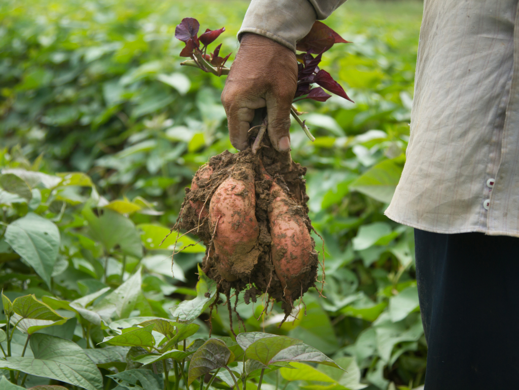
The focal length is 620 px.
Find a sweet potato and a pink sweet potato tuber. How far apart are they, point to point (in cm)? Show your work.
Sweet potato: at (235, 224), depth ≈ 69.1 cm
Pink sweet potato tuber: at (290, 243), depth ≈ 69.6 cm
Gap in the image plane ≈ 6.6 cm
Depth gap = 69.6 - 69.1 = 0.5 cm
Total distance = sqrt(gap in the image plane^2 + depth gap^2) = sqrt(6.6^2 + 0.5^2) = 6.6 cm
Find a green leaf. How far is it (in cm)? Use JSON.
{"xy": [35, 242], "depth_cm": 84.2}
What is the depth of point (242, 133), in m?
0.721
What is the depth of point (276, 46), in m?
0.693
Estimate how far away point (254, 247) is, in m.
0.707
